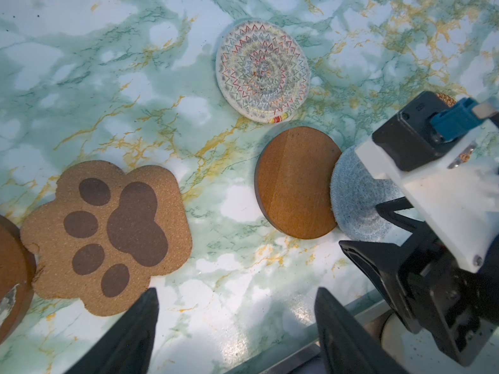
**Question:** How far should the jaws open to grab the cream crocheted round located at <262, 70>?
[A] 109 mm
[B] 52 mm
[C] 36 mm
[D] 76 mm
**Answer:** A

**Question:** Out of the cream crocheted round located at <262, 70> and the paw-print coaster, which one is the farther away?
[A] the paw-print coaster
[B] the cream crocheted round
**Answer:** B

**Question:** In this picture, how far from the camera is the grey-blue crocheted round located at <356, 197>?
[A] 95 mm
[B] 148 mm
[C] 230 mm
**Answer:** C

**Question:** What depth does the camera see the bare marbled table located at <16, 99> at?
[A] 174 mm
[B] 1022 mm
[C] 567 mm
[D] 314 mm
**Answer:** A

